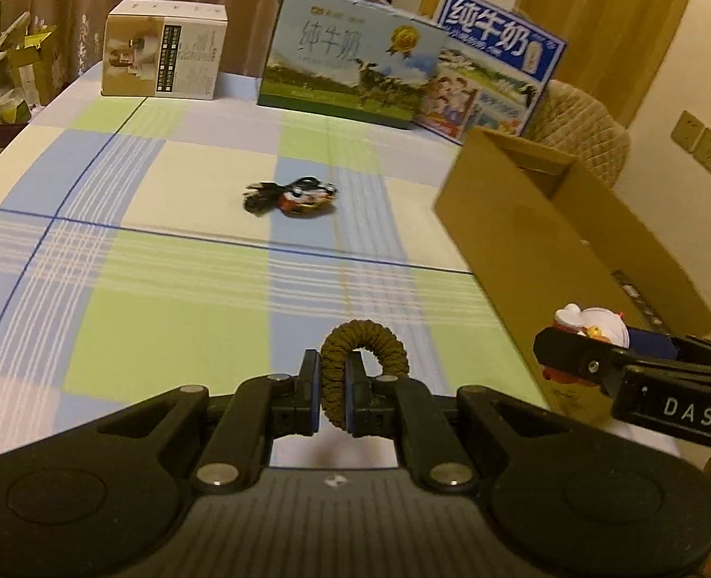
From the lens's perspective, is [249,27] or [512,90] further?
[249,27]

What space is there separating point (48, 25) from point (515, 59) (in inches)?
63.24

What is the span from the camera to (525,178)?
0.348 m

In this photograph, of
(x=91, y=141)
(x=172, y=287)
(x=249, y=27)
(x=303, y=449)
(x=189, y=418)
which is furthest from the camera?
(x=249, y=27)

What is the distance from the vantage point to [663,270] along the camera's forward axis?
1.255 feet

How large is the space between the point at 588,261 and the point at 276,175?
0.345m

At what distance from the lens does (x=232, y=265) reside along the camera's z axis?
0.334 meters

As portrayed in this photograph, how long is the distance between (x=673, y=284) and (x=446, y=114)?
490 mm

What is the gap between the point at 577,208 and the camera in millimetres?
506

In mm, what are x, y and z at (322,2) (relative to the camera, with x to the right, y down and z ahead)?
(-43, -403, 457)

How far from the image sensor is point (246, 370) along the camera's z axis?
271 mm

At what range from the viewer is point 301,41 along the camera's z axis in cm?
49.8

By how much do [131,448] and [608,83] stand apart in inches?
42.59

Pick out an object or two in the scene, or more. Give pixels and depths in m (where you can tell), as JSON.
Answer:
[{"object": "checked tablecloth", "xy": [157, 298], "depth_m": 0.285}, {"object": "white box", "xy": [163, 52], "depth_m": 0.441}, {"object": "black cable", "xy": [291, 197]}, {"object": "olive braided cord bracelet", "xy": [366, 359]}]

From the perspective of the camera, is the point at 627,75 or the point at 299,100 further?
the point at 627,75

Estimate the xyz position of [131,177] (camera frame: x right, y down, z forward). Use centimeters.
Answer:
(-23.8, -11.6, 36.4)

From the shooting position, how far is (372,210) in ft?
1.504

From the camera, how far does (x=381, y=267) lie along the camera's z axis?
0.397 meters
